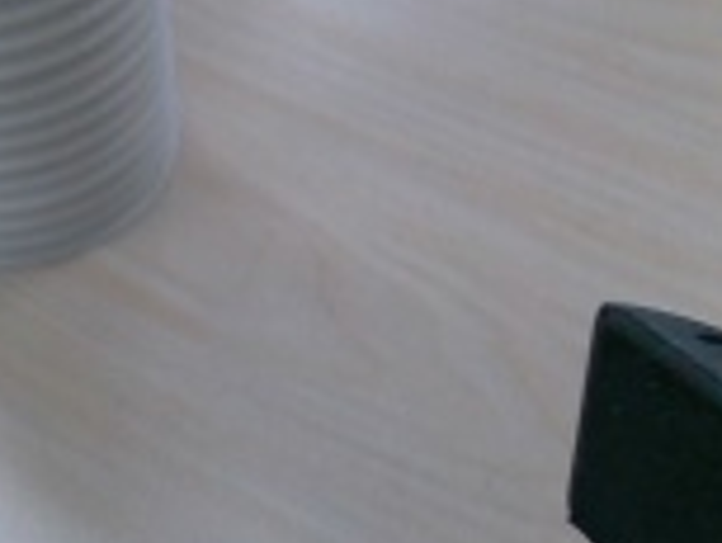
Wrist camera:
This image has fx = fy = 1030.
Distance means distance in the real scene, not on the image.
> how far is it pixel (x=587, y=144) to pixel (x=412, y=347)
7.0 centimeters.
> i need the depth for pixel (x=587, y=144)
24.0 centimeters.
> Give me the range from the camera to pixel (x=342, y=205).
22.2 centimeters.
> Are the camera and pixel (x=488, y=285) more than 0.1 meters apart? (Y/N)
Y.
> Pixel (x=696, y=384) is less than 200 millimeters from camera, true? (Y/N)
Y.
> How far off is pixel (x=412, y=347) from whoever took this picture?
20.0 centimeters.
